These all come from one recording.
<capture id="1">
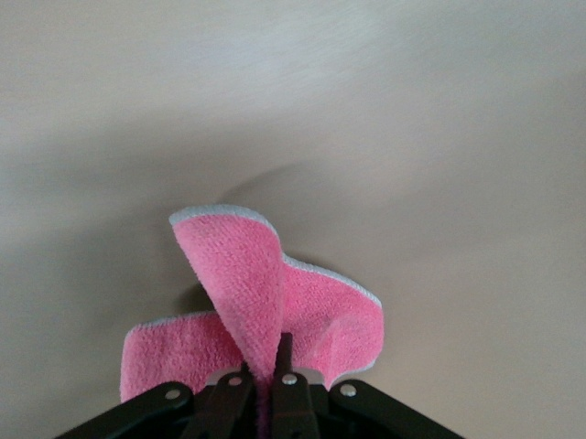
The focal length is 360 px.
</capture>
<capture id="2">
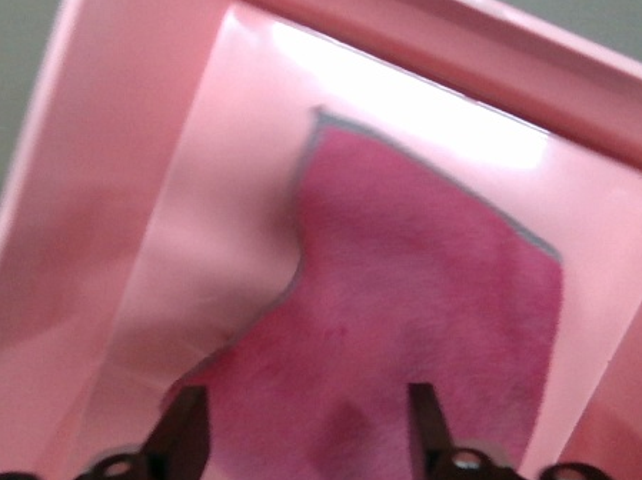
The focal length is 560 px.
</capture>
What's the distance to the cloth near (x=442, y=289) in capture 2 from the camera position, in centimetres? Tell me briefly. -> Somewhere near 24.4 cm.
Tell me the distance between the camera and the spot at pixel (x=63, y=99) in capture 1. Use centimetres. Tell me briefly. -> It's roughly 17.0 cm from the lens.
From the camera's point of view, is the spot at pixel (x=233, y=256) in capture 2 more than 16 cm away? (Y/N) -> Y.
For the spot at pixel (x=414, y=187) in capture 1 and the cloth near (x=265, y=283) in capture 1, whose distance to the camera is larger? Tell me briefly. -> The spot at pixel (x=414, y=187) in capture 1 is deeper.
